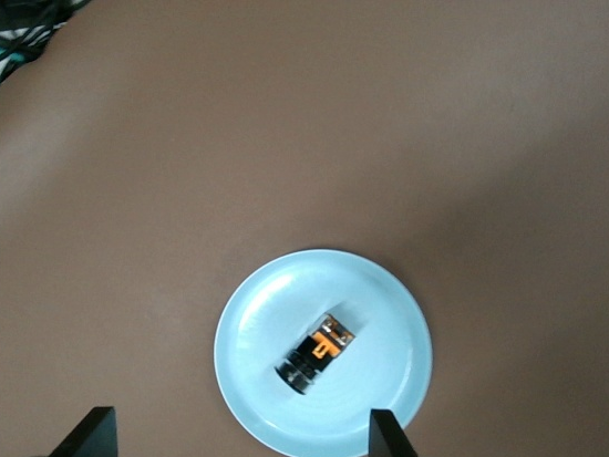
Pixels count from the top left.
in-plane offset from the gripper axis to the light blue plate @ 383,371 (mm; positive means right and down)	(+108, +43)
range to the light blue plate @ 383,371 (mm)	370
